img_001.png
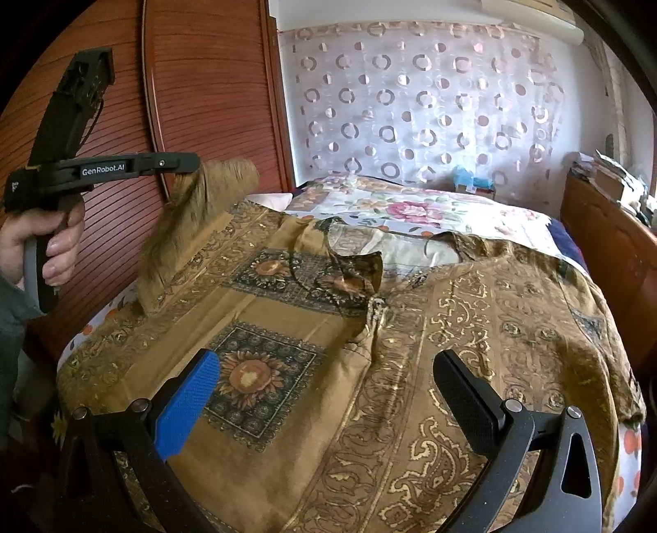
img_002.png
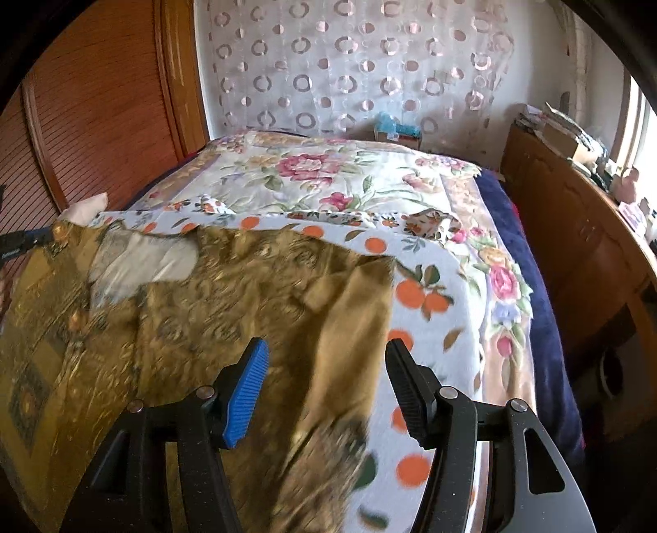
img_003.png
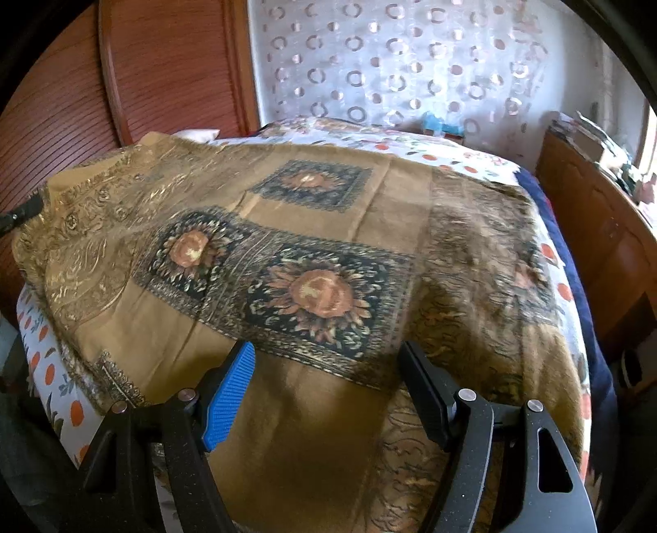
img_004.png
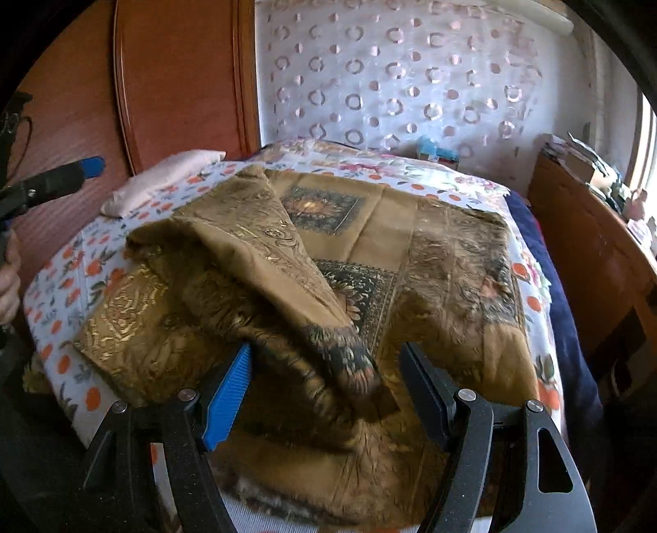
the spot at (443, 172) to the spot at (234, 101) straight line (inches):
45
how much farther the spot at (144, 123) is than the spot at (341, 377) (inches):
18
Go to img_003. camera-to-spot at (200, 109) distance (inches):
31
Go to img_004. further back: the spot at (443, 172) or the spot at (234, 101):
spot at (443, 172)
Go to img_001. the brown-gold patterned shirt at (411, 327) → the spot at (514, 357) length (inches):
4
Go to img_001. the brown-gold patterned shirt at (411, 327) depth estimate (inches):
8
